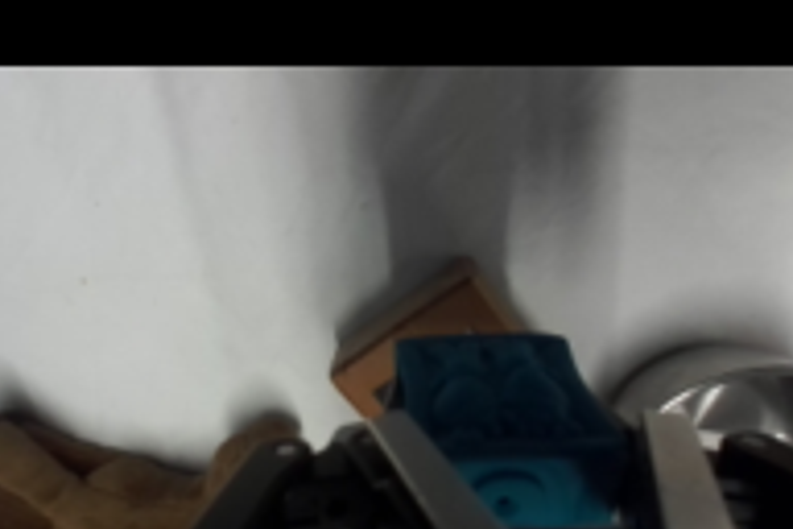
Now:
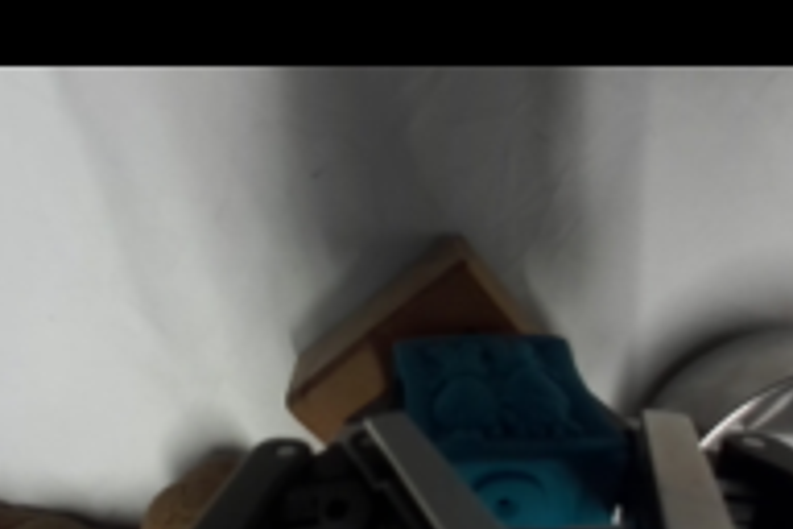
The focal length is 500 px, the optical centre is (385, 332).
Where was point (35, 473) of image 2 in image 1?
[124, 422]
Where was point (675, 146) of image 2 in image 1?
[640, 197]
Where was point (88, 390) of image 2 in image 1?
[173, 358]
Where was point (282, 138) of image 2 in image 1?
[340, 176]
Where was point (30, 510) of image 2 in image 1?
[117, 452]
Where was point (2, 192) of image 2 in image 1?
[128, 204]
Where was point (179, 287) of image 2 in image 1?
[252, 283]
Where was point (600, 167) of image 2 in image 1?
[581, 210]
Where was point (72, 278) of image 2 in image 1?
[172, 271]
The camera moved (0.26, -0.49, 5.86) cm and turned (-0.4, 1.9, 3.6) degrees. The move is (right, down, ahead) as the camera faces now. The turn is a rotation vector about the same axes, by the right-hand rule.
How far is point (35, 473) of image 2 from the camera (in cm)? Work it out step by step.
Same point in image 1: (124, 422)
Lens distortion: small
Without the rotation = (124, 422) rotated by (0.4, -1.9, -3.6) degrees = (109, 437)
Disparity in x = 109 - 35 = 74 px
Pixels from centre = 109 - 385 = -276 px
Depth = (focal length · move right - pixels from centre · move ahead) / disparity = (500 · 0.26 - (-276) · 5.86) / 74 = (130 - (-1617.36)) / 74 = 1747.36 / 74 = 23.6 cm
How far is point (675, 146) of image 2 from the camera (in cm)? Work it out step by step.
Same point in image 1: (640, 197)
Lens distortion: small
Without the rotation = (640, 197) rotated by (0.4, -1.9, -3.6) degrees = (611, 180)
Disparity in x = 611 - 675 = -64 px
Pixels from centre = 611 - 385 = 226 px
Depth = (focal length · move right - pixels from centre · move ahead) / disparity = (500 · 0.26 - 226 · 5.86) / (-64) = (130 - 1324.36) / (-64) = -1194.36 / (-64) = 18.7 cm
